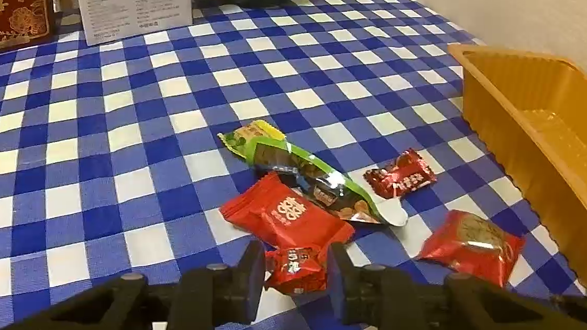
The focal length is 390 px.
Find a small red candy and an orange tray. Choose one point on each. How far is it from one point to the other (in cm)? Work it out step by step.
Small red candy: at (295, 268), depth ~ 14.7 cm
Orange tray: at (585, 158), depth ~ 34.7 cm
Gap across the image ~ 32.3 cm
Depth gap = 34.7 - 14.7 = 20.0 cm
Distance = sqrt(gap across the image**2 + depth gap**2) = sqrt(32.3**2 + 20.0**2) = 38.0 cm
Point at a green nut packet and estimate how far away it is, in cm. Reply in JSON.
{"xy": [313, 180], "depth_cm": 25.1}
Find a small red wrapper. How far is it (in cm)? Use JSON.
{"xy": [399, 174], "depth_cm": 28.1}
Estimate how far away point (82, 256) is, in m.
0.210
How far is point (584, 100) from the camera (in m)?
0.366
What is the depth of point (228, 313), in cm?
9.5
